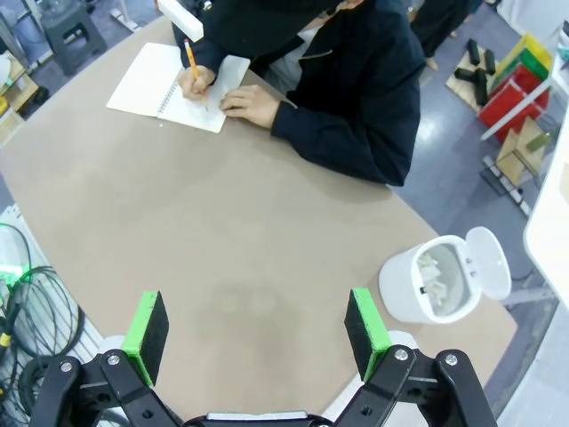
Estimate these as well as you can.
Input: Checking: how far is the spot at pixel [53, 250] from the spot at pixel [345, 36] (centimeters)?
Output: 70.2 cm.
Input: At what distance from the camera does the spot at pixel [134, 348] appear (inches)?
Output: 3.7 in.
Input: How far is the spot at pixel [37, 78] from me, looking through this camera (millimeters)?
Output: 1581 mm.
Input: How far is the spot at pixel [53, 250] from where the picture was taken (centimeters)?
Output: 52.9 cm.
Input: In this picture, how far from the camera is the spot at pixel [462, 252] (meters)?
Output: 0.481 m.
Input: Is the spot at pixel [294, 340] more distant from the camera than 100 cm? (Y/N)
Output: N.
